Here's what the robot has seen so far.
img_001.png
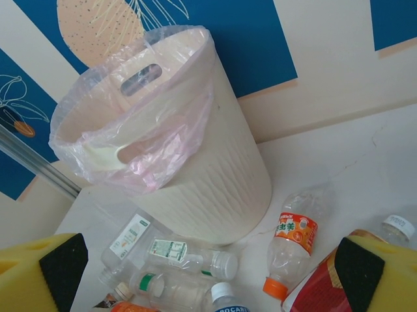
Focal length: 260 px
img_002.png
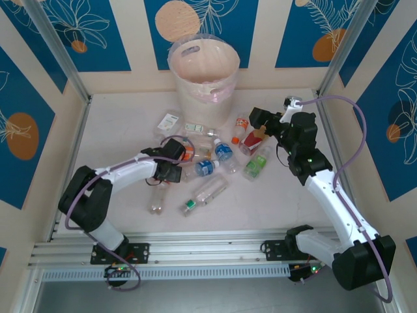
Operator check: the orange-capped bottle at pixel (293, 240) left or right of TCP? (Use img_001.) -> right
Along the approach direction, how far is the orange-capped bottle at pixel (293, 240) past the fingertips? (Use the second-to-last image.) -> 18.7 centimeters
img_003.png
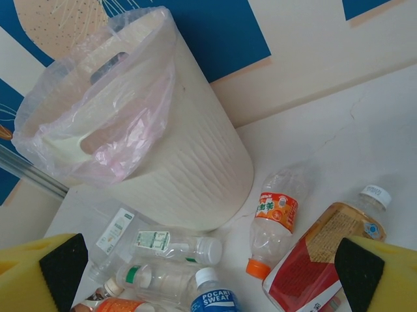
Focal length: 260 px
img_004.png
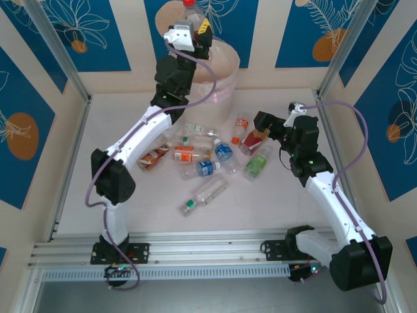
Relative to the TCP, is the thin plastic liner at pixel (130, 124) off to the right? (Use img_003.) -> no
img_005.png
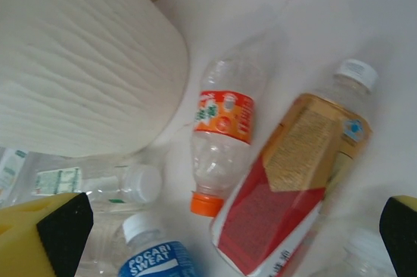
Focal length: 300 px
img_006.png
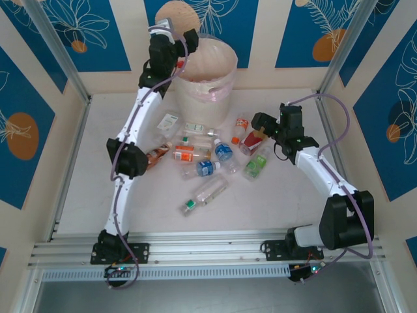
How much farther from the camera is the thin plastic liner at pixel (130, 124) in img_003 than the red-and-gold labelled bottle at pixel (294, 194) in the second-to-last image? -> 5.4 centimeters
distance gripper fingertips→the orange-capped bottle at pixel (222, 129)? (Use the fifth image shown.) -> 16.9 centimeters
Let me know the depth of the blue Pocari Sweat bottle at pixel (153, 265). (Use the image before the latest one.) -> 24.2 centimeters
